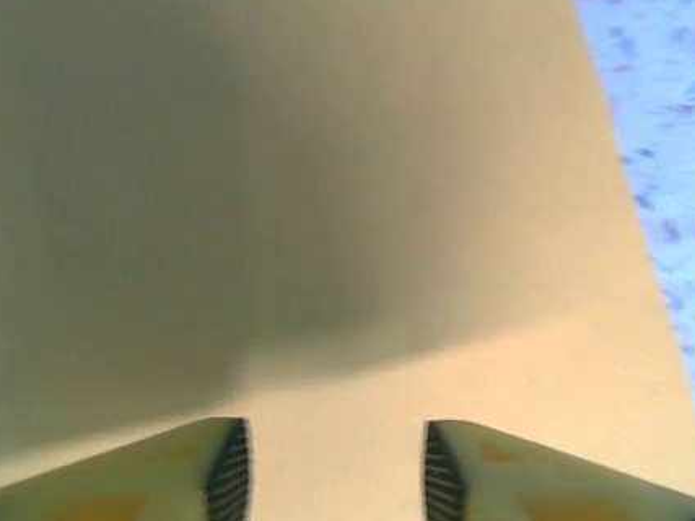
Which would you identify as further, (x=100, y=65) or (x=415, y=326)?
(x=415, y=326)

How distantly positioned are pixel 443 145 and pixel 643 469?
0.263ft

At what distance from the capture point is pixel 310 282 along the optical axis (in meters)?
0.100

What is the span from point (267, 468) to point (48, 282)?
0.047 metres

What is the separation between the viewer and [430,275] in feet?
0.344

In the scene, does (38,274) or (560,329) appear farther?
(560,329)

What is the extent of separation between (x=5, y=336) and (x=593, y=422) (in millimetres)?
103

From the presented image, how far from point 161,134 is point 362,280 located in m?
0.038

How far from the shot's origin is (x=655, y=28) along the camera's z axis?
3.94 inches

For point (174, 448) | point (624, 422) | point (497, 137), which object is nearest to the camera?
point (174, 448)

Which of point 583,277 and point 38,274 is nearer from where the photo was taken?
point 38,274

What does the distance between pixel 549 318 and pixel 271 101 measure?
0.201ft

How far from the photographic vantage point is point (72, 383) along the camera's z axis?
0.096 meters

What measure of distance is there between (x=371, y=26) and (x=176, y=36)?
28mm

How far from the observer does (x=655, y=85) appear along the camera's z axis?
4.07 inches

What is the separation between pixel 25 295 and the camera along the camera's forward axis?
91 millimetres

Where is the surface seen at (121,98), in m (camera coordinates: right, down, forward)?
(-0.031, -0.022, 0.085)

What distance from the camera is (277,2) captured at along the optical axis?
0.281 feet

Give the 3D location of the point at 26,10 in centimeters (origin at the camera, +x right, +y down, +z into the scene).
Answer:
(-4.2, -3.2, 7.9)

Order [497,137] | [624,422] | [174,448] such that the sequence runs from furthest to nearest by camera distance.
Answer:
[624,422] → [497,137] → [174,448]

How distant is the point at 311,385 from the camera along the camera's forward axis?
0.106 m

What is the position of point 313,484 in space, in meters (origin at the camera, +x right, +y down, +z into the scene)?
(-0.006, 0.039, 0.113)

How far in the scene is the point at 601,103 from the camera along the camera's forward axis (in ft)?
0.335
